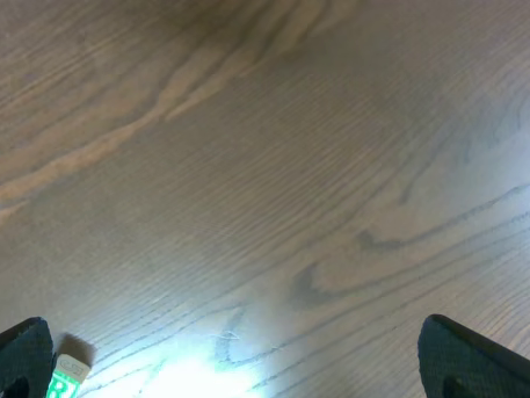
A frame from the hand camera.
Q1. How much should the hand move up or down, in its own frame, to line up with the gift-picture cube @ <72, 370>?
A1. Down: 18.1cm.

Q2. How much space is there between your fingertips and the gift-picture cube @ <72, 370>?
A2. 27.2cm.

